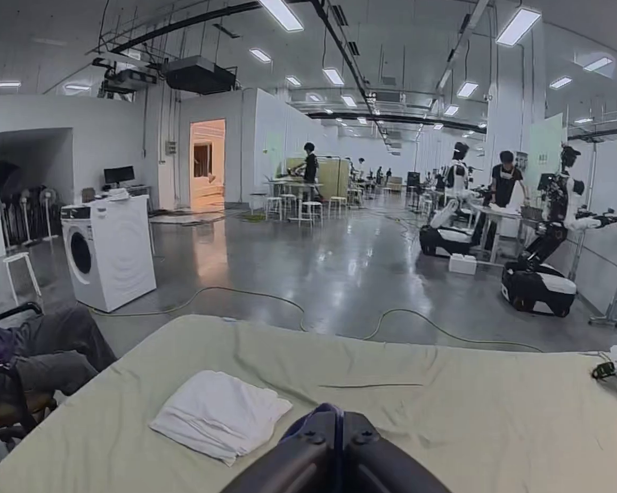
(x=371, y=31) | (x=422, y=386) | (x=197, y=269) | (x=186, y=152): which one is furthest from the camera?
(x=186, y=152)

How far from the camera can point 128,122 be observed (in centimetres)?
618.9

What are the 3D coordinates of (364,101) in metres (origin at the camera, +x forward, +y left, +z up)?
(6.968, -1.301, 3.663)

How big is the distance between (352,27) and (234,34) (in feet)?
8.603

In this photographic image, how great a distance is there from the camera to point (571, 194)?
180.9cm

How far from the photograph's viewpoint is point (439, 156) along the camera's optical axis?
6.266 meters

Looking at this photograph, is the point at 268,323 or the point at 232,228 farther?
the point at 232,228

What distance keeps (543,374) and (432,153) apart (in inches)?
256.64

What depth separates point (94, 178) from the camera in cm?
554.9

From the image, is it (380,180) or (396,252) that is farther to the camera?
(380,180)

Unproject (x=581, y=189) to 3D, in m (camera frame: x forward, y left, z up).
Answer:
(1.738, -2.147, 0.560)

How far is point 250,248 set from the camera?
156.93 inches

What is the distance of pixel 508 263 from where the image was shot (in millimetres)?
2427

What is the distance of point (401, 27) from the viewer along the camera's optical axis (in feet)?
17.825

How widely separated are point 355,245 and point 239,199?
3833 mm

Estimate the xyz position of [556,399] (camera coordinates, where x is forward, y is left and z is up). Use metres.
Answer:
(0.571, -0.693, -0.412)

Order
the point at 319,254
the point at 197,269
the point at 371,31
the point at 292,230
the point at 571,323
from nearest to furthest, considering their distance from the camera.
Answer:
the point at 571,323, the point at 197,269, the point at 319,254, the point at 292,230, the point at 371,31

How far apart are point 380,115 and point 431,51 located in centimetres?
206.5

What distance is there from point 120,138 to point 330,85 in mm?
5171

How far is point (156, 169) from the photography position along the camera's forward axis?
665.7 cm

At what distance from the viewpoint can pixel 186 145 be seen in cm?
699.7

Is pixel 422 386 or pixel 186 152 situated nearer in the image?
pixel 422 386

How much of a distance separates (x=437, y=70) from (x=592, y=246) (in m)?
5.907
